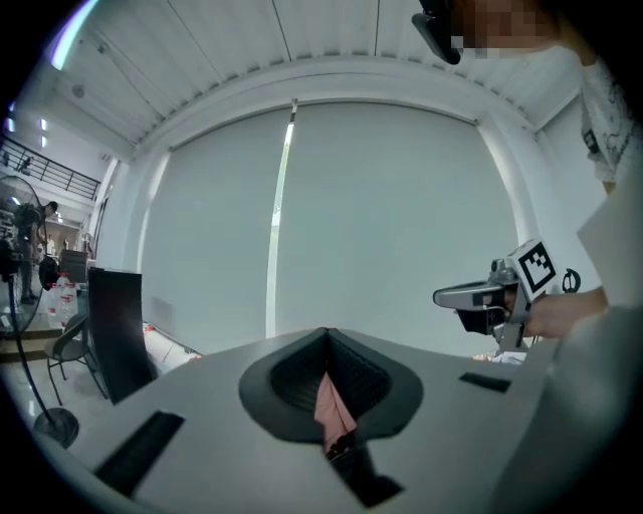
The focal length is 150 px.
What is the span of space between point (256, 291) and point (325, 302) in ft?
1.383

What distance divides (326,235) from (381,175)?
0.528m

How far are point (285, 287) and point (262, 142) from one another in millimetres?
1148

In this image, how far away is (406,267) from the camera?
78.0 centimetres

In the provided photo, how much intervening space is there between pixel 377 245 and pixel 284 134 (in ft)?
3.619

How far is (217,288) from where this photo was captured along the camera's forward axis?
35.73 inches

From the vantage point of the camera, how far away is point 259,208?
0.932 metres

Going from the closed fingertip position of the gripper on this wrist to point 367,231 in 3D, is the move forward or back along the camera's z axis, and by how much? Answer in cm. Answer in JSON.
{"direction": "forward", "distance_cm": 72.2}

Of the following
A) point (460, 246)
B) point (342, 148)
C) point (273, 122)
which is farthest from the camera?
point (273, 122)

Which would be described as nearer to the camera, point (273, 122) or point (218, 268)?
point (218, 268)

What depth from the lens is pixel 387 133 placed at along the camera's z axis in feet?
2.923

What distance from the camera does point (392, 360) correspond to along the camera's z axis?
0.204ft

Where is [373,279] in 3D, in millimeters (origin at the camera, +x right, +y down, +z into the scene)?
(274, 129, 798)

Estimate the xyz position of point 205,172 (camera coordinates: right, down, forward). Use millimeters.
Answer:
(-1053, -755, 1058)

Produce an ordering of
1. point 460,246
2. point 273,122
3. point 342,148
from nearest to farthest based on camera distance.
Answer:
point 460,246 < point 342,148 < point 273,122

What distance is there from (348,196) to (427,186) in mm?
532

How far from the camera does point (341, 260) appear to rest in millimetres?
832

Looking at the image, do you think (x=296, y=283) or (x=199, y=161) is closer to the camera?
(x=296, y=283)

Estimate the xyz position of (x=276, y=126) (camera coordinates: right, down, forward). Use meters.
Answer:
(-0.385, -1.080, 1.012)

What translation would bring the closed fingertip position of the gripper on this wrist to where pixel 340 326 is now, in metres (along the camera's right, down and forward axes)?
(0.087, 0.339, 0.681)

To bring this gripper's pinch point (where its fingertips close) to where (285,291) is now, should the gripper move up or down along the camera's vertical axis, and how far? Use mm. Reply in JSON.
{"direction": "down", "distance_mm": 153}

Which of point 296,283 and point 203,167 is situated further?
point 203,167

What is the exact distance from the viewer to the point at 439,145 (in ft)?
2.736

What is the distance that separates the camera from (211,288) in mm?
914

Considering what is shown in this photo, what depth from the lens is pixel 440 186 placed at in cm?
80.2

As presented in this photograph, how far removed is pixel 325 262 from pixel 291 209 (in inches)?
15.31

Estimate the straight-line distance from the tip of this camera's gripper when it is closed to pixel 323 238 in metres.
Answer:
0.765
